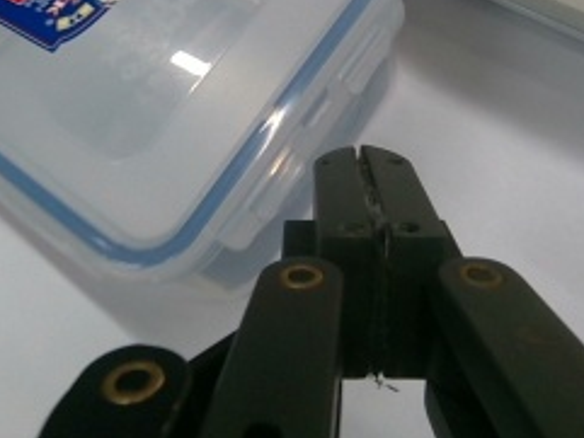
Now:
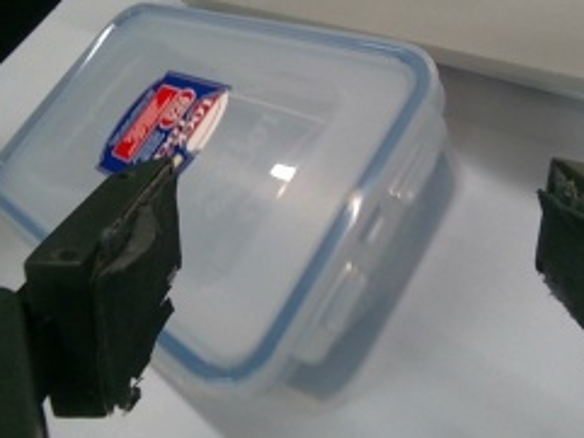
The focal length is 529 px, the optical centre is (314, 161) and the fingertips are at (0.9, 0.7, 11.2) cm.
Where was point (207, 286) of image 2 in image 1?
[118, 158]
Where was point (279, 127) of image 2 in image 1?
out of view
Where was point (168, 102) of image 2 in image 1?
out of view
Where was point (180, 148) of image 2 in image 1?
out of view
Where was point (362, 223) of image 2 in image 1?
[306, 106]
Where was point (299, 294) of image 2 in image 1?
[229, 176]
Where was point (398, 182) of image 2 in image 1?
[349, 67]
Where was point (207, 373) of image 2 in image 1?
[110, 252]
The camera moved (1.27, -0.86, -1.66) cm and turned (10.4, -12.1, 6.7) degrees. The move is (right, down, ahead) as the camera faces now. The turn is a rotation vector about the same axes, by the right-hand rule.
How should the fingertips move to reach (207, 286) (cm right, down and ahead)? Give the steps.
Same point in image 1: (118, 158)
Lens distortion: small
Corrected for the turn = (118, 158) rotated by (-10.4, 12.1, -6.7) degrees = (242, 269)
Disparity in x = 242 - 207 = 35 px
Pixels from centre = 242 - 314 = -72 px
Depth = (focal length * move right - pixels from centre * move ahead) / disparity = (529 * 1.27 - (-72) * (-1.66)) / 35 = (671.83 - 119.52) / 35 = 552.31 / 35 = 15.8 cm
Right of the camera = (x - centre x) * depth / focal length = (207 - 314) * 15.8 / 529 = -3.2 cm
Down from the camera = (y - centre y) * depth / focal length = (286 - 161) * 15.8 / 529 = 3.7 cm
Offset = (right, down, depth) - fingertips = (-3.2, 3.7, 15.8) - (0.9, 0.7, 11.2) = (-4.1, 3.0, 4.6) cm
Is that point where the fingertips would close? no
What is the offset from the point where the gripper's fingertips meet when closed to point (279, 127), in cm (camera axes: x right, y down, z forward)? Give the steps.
Same point in image 1: out of view, so can't triangulate
Depth by eye ≈ 17.9 cm
Right of the camera = (x - centre x) * depth / focal length = (279 - 314) * 17.9 / 529 = -1.2 cm
Down from the camera = (y - centre y) * depth / focal length = (127 - 161) * 17.9 / 529 = -1.2 cm
Offset = (right, down, depth) - fingertips = (-1.2, -1.2, 17.9) - (0.9, 0.7, 11.2) = (-2.1, -1.9, 6.7) cm
Is that point where the fingertips would close? no
